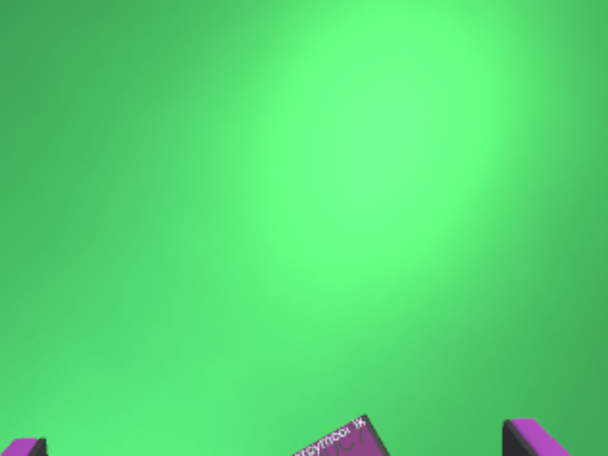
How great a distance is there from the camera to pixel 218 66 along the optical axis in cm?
26.2

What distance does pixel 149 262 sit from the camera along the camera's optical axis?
22.1 centimetres

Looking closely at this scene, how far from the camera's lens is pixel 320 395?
0.691ft

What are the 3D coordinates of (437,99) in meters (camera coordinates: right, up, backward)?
(0.053, 0.051, -0.273)

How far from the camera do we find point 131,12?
0.877ft

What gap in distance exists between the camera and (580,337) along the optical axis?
0.23m

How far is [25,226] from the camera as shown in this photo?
0.22 metres

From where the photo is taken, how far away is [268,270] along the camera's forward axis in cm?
22.7

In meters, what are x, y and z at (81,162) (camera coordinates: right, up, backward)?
(-0.076, 0.022, -0.233)

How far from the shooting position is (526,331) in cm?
23.3

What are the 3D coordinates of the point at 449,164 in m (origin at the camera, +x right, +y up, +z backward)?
(0.054, 0.024, -0.259)

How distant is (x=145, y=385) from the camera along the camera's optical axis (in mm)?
203
